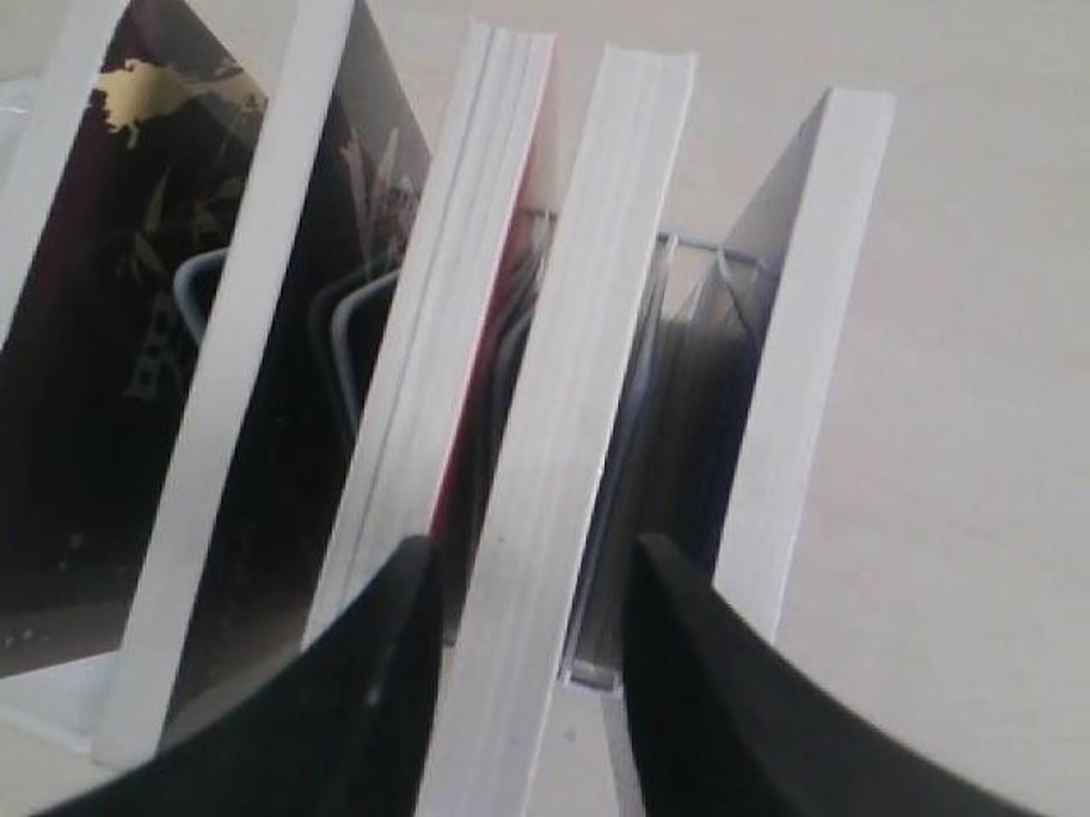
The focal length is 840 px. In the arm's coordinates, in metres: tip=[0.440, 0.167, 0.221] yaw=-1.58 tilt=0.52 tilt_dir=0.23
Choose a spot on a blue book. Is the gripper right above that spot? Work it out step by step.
Blue book: at (808, 339)
Where the gripper would land: (552, 582)
Offset right in the picture ~ 0.043 m
Offset up in the picture ~ 0.042 m
Picture right, in the arm's axes = (cos(yaw), sin(yaw)) = (cos(-1.58), sin(-1.58)) = (-0.009, -1.000)
Picture up, in the arm's axes = (-sin(yaw), cos(yaw)) = (1.000, -0.009)
Move = offset right * picture right + offset up * picture up = 0.043 * (-0.009, -1.000) + 0.042 * (1.000, -0.009) = (0.042, -0.043) m
Target = tip + move = (0.440, 0.167) + (0.042, -0.043) = (0.482, 0.124) m
Length of the move = sqrt(0.042**2 + (-0.043)**2) = 0.060 m
Lined up (within 0.02 m)? 0.060 >= 0.02, so no
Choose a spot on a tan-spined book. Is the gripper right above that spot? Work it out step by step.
Tan-spined book: at (571, 428)
Where the gripper would land: (552, 582)
Offset right in the picture ~ 0.003 m
Offset up in the picture ~ 0.026 m
Picture right, in the arm's axes = (cos(yaw), sin(yaw)) = (cos(-1.58), sin(-1.58)) = (-0.009, -1.000)
Picture up, in the arm's axes = (-sin(yaw), cos(yaw)) = (1.000, -0.009)
Move = offset right * picture right + offset up * picture up = 0.003 * (-0.009, -1.000) + 0.026 * (1.000, -0.009) = (0.026, -0.003) m
Target = tip + move = (0.440, 0.167) + (0.026, -0.003) = (0.466, 0.164) m
Length of the move = sqrt(0.026**2 + (-0.003)**2) = 0.026 m
Lined up (within 0.02 m)? 0.026 >= 0.02, so no
